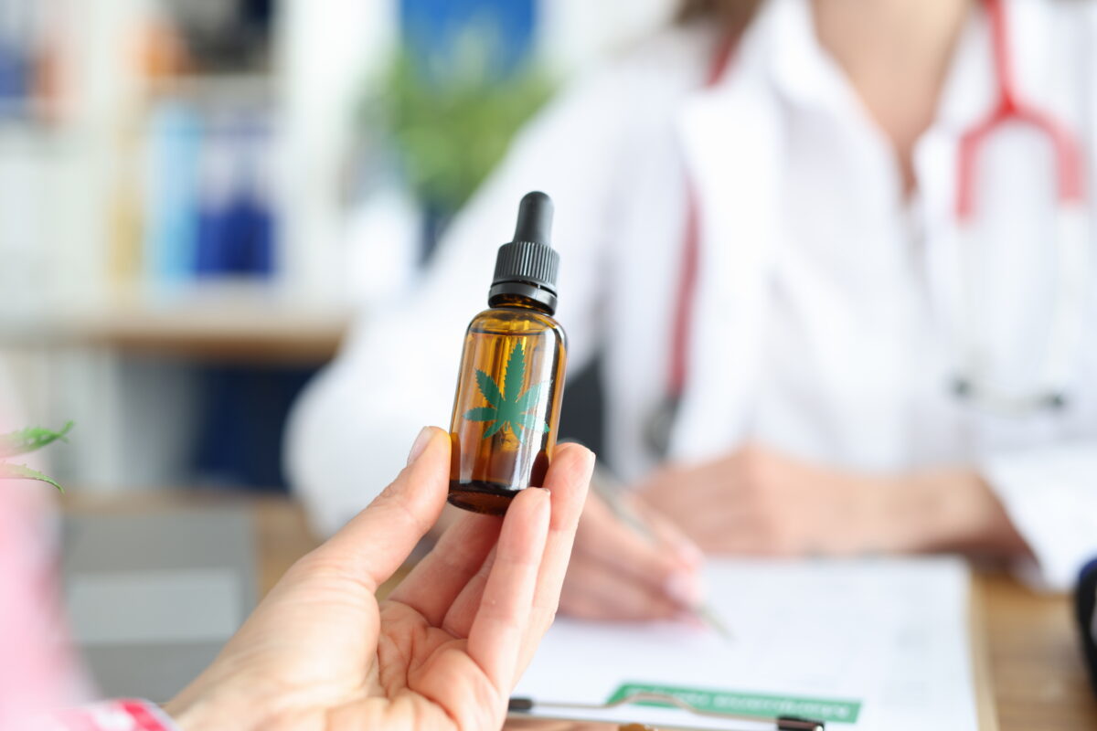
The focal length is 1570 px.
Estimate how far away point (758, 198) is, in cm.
101.2
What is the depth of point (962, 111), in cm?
99.6
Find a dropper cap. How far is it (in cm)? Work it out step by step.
Position in the image: (527, 257)
Opposite edges: (521, 296), (539, 192)
Size in pixels = √((539 - 521)² + (296 - 192)²) = 106 px
Physical size ≈ 3.7 cm
Depth = focal length × physical size / size in pixels = 1570 × 3.7 / 106 = 54.8 cm
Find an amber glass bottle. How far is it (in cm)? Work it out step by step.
Position in the image: (511, 373)
Opposite edges: (487, 511), (539, 193)
Size in pixels = √((539 - 487)² + (511 - 193)²) = 322 px
Physical size ≈ 11.0 cm
Depth = focal length × physical size / size in pixels = 1570 × 11.0 / 322 = 53.6 cm
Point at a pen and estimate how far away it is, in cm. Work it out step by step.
Position in the image: (645, 531)
Opposite edges: (594, 469), (726, 638)
Size in pixels = √((726 - 594)² + (638 - 469)²) = 214 px
Physical size ≈ 10.1 cm
Depth = focal length × physical size / size in pixels = 1570 × 10.1 / 214 = 74.1 cm
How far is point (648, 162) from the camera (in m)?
1.087
